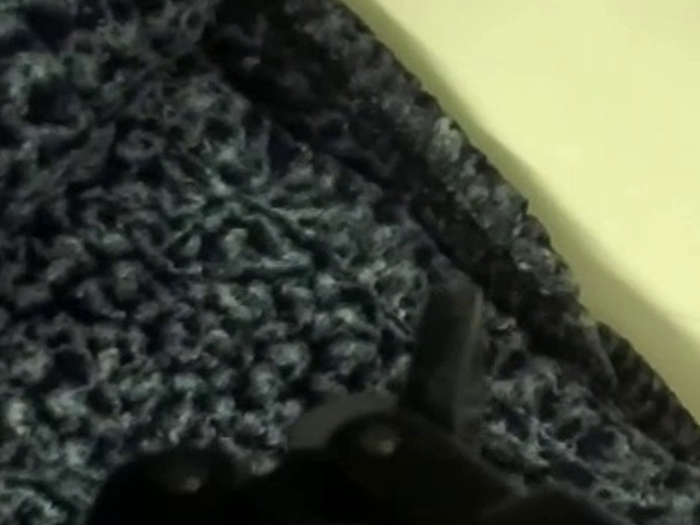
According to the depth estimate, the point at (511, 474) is 0.318 m from the camera.
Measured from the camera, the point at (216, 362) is 0.344 m away.
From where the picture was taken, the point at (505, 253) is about 0.340 m away.
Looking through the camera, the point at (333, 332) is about 0.345 m away.
